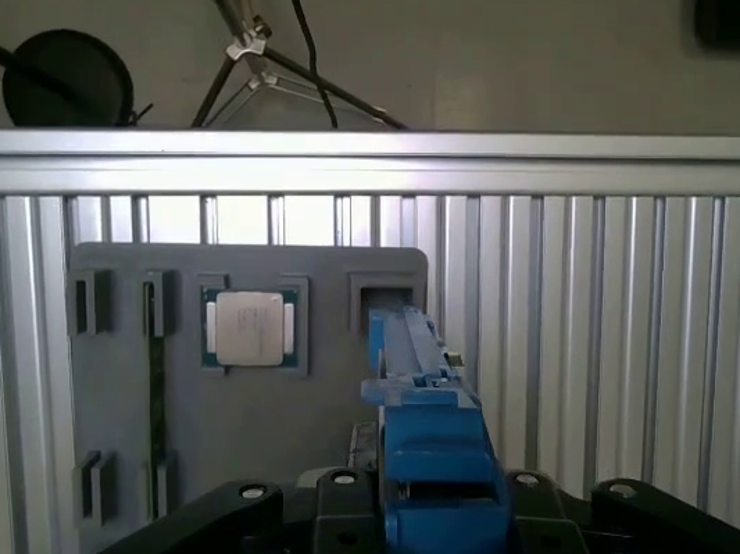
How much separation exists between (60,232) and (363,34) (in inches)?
38.24

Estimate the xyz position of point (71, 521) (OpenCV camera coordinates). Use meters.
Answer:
(-0.181, 0.148, 0.330)

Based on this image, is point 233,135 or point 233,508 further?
point 233,135

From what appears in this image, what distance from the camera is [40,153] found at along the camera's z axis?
32.2cm

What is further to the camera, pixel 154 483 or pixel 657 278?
pixel 657 278

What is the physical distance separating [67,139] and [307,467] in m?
0.241

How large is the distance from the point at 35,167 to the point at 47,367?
119 mm

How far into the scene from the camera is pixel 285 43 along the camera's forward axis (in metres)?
1.143

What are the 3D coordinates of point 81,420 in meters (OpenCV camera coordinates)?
(-0.170, 0.084, 0.321)

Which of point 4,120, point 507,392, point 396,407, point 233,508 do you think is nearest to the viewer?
point 233,508

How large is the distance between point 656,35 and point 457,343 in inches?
45.96

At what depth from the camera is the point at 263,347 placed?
0.317 m

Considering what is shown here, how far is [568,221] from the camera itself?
35.4 cm

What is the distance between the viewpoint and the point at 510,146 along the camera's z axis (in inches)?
13.59

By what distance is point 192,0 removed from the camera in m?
1.135

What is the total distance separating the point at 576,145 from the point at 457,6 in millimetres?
952

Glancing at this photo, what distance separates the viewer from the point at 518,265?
351 millimetres

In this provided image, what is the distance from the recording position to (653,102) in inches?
47.06

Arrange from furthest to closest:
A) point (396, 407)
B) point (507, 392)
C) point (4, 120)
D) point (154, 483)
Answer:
point (4, 120)
point (507, 392)
point (154, 483)
point (396, 407)

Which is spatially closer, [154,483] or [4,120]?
[154,483]

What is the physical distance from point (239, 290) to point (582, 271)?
0.216 metres

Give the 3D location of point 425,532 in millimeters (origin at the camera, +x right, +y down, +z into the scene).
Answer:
(10, 46, 99)

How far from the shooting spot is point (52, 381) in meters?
0.326
